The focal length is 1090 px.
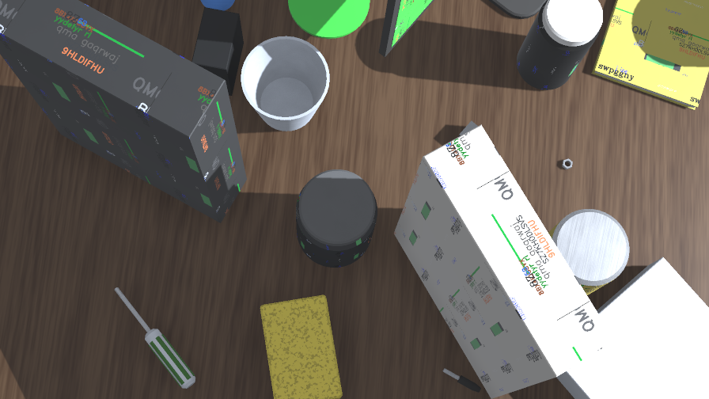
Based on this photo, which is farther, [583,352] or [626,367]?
[626,367]

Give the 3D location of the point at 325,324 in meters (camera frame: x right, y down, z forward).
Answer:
(-0.028, 0.123, 1.060)

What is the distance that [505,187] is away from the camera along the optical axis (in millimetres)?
837

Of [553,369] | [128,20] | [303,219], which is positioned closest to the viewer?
[553,369]

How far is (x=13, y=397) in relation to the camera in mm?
1071

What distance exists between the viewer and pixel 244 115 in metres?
1.149

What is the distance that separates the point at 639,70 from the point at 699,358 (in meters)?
0.315

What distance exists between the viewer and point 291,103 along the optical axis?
3.774ft

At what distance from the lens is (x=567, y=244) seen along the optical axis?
1.018 meters

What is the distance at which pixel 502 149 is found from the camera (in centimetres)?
115.2

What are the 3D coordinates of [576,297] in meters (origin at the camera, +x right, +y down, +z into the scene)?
(0.168, 0.074, 0.819)

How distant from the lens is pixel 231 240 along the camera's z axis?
111.7cm

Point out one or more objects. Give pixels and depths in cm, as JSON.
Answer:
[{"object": "cup", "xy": [285, 81], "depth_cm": 115.6}, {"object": "jar", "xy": [335, 218], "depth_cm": 100.7}, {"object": "plug", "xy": [464, 381], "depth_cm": 108.6}, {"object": "box", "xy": [495, 269], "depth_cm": 82.2}]

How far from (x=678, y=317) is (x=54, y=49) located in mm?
640

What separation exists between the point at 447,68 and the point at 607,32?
178 mm

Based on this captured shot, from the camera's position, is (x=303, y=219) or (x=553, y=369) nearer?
(x=553, y=369)

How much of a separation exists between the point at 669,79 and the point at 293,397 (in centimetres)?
52.4

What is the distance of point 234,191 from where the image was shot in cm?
110.2
